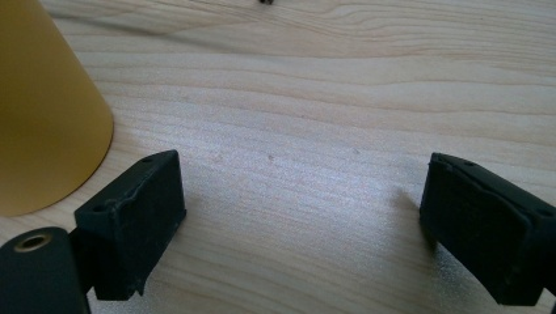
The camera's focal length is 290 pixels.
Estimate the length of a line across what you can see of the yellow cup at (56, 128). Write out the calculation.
Actual size ≈ 5.6 cm
Opposite edges: (56, 29), (56, 200)
Apparent size = 200 − 29 = 171 px
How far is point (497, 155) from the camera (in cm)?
11.0
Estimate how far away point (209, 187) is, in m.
0.104
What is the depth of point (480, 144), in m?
0.112
